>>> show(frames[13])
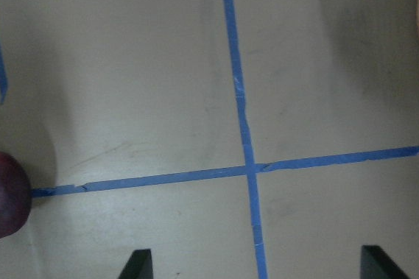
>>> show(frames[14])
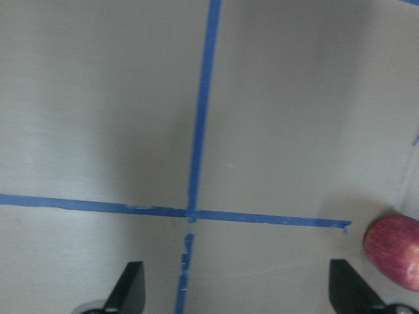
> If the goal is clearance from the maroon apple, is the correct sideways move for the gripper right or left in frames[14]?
left
